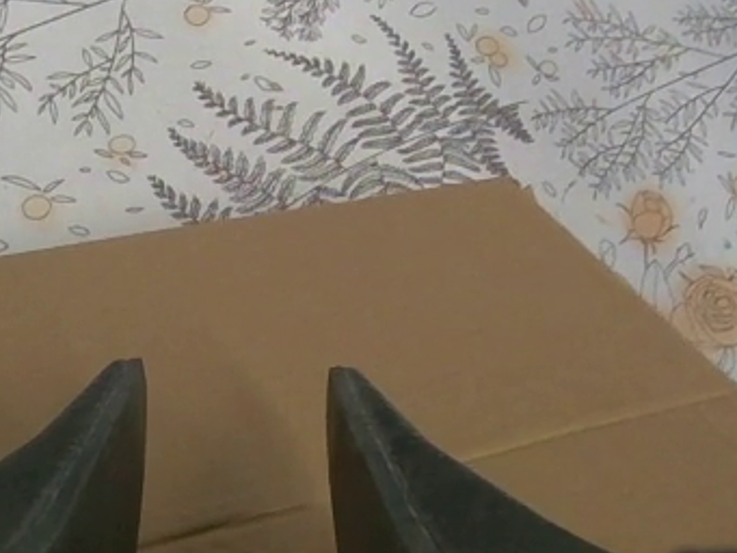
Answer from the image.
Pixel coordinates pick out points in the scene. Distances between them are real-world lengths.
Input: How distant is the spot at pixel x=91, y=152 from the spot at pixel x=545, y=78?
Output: ~16.7cm
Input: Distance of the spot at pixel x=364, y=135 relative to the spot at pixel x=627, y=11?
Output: ~12.8cm
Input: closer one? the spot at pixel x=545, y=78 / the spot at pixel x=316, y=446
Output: The spot at pixel x=316, y=446
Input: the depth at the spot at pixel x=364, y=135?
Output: ~31.6cm
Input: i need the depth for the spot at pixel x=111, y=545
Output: ~10.7cm
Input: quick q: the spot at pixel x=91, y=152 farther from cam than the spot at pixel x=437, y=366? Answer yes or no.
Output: Yes
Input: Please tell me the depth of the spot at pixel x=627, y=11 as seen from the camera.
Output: ~37.2cm
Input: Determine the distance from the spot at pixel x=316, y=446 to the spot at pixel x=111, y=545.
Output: ~7.6cm
